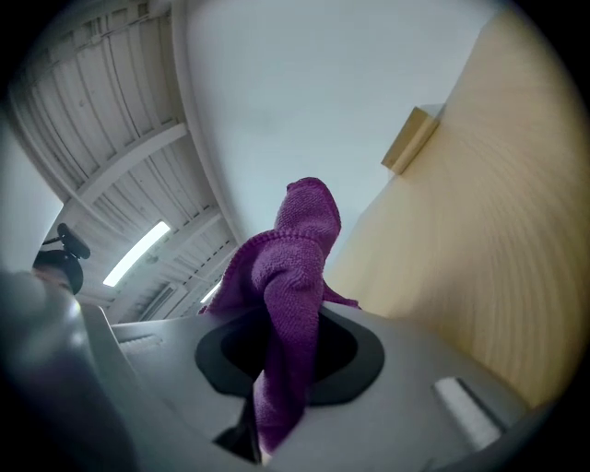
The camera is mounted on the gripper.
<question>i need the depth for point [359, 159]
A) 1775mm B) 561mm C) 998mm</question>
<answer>B)</answer>
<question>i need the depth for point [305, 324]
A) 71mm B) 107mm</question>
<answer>A)</answer>
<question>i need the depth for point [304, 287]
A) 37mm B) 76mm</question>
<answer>B)</answer>
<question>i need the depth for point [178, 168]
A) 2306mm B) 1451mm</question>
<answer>B)</answer>
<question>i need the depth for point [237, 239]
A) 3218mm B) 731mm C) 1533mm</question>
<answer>A)</answer>
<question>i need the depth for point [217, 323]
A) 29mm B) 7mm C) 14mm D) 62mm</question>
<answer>D)</answer>
